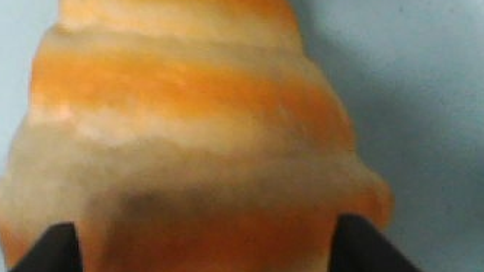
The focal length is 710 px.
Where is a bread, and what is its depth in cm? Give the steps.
Position in the image: (185, 133)
Edges: (0, 236), (318, 68)
Span in pixels = sqrt((318 - 0)^2 + (236 - 68)^2) = 360 px
Real span: about 7.5 cm
Depth = focal length * real span / span in pixels = 710 * 7.5 / 360 = 14.8 cm
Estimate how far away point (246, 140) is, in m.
0.14
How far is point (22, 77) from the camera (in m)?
0.17
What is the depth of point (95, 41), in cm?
14.5
